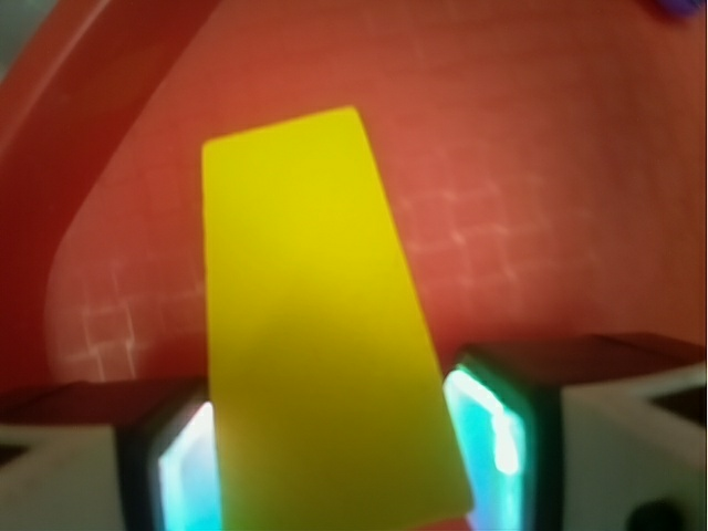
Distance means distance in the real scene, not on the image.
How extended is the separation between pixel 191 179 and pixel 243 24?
38 mm

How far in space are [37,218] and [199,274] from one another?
0.036 m

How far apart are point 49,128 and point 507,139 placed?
93mm

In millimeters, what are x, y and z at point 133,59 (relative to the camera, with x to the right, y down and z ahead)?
(-42, -44, 72)

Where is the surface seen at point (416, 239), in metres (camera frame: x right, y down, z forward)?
(0.017, -0.007, 0.079)

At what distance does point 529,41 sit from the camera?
7.8 centimetres

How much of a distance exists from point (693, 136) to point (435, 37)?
66 mm

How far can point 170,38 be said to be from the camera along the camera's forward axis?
0.076m

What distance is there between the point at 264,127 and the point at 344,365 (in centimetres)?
5.1

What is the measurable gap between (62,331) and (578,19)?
14.1 centimetres

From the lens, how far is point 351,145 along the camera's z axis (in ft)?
0.233

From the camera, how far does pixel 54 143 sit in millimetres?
68

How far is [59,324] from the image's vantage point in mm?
81

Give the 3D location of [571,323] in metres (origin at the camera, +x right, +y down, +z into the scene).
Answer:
(0.051, 0.011, 0.077)

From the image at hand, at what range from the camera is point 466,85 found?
79 millimetres

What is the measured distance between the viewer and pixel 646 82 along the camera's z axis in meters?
0.077

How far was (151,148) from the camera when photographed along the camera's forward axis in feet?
0.266

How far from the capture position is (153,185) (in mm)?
81
